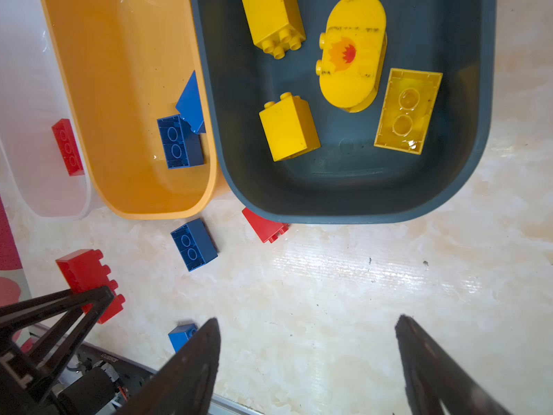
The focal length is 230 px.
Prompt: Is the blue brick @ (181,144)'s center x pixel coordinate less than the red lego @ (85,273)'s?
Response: no

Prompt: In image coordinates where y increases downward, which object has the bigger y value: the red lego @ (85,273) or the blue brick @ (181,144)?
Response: the red lego

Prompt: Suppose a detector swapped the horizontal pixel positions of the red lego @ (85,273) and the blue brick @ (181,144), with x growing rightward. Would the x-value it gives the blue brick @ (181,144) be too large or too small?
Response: too small

